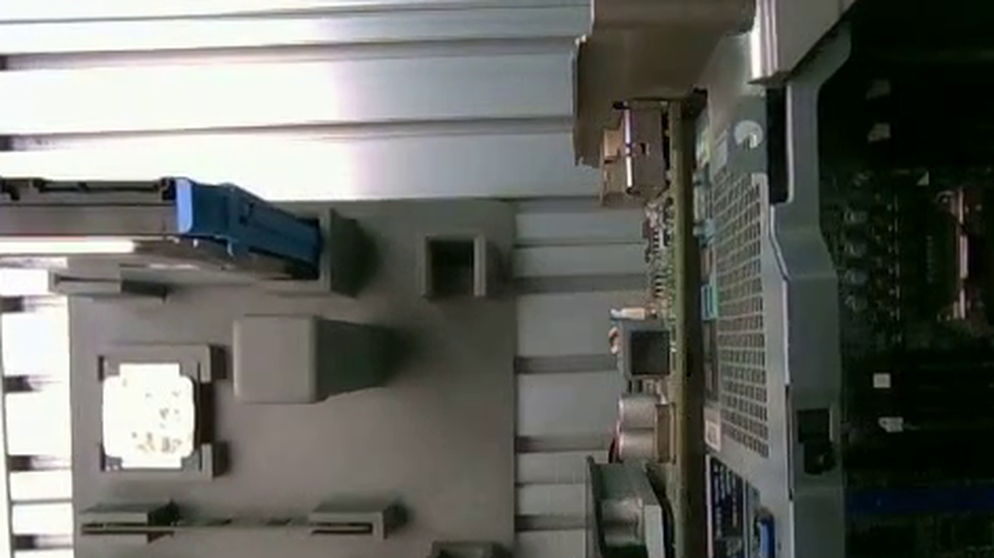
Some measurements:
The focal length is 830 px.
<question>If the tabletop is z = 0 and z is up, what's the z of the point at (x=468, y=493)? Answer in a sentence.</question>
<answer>Measured up from the tabletop, the point at (x=468, y=493) is at 0 cm.</answer>
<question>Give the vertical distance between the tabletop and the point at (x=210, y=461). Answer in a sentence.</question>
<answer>Relative to the tabletop, the height of the point at (x=210, y=461) is 2 cm.</answer>
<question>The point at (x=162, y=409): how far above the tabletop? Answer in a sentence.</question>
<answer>Measured up from the tabletop, the point at (x=162, y=409) is at 2 cm.</answer>
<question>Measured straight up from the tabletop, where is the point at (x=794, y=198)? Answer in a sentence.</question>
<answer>The point at (x=794, y=198) is 14 cm above the tabletop.</answer>
